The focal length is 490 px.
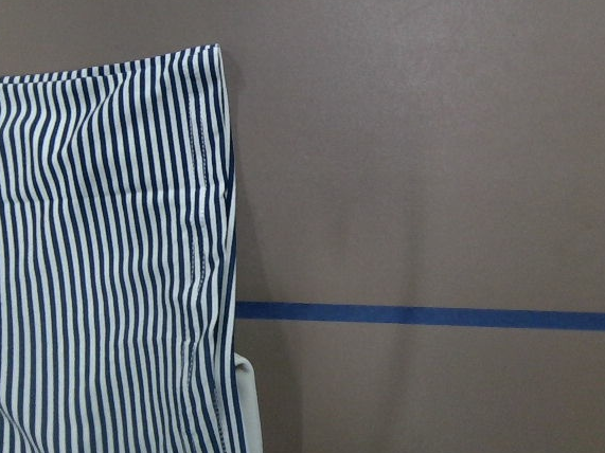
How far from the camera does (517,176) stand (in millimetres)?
278

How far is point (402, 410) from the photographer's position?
272 millimetres

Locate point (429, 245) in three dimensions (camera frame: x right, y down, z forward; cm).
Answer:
(7.1, 1.0, 27.7)

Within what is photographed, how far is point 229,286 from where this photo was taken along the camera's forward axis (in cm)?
26.6

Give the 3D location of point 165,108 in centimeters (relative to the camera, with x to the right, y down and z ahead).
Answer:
(-7.8, -6.7, 27.7)

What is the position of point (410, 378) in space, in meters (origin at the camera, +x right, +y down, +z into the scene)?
(0.060, 0.084, 0.273)

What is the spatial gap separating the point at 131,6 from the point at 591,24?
0.269 m

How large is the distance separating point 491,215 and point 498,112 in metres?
0.059

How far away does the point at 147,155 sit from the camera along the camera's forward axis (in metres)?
0.276

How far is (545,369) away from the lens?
0.892 ft

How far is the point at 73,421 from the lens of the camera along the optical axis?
0.881 feet

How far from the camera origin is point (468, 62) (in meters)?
0.283

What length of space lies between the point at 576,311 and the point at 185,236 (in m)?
0.220

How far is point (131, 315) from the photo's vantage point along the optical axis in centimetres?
27.2

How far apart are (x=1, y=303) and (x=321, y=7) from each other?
0.251 m

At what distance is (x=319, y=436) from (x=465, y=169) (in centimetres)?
17.0

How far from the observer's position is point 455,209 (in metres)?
0.278

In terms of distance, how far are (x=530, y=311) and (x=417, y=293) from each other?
62mm
